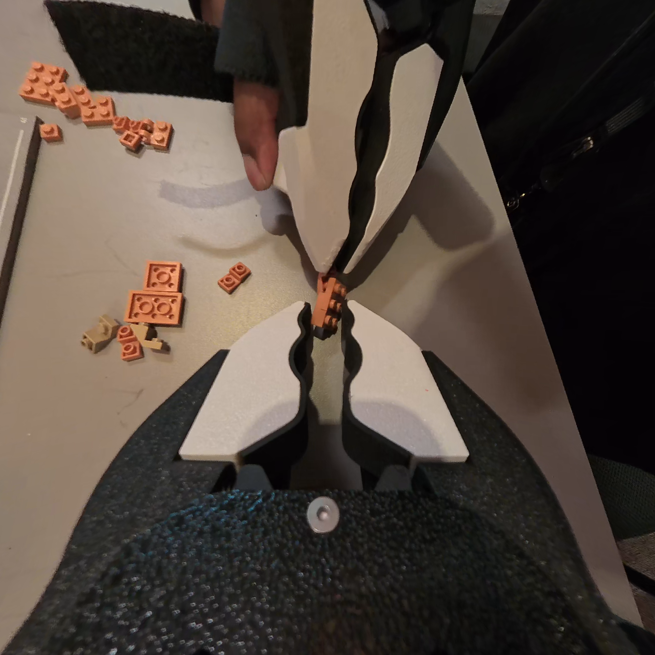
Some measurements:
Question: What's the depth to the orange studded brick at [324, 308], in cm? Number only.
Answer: 13.0

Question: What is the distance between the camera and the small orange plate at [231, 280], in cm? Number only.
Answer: 14.2

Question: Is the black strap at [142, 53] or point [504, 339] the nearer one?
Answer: black strap at [142, 53]

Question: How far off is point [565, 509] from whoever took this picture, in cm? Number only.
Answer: 14.3

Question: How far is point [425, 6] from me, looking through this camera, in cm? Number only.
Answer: 9.8

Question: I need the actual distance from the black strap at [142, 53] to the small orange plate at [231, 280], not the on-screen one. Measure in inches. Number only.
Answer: 3.4

